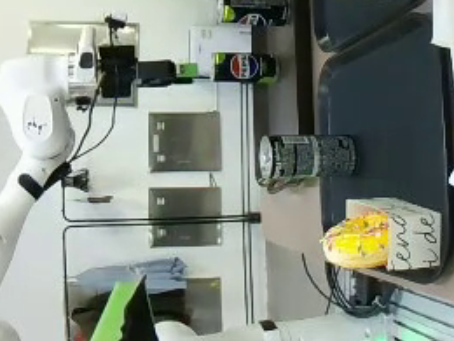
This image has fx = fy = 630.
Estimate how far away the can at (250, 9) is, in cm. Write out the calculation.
True size ≈ 11.5 cm
Edge pixels: (219, 9), (288, 9)
Apparent size = 288 − 219 = 69 px
Depth = focal length × true size / apparent size = 630 × 11.5 / 69 = 105.0 cm
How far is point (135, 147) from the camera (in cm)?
348.7
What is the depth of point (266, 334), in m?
1.023
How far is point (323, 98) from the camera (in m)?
0.889
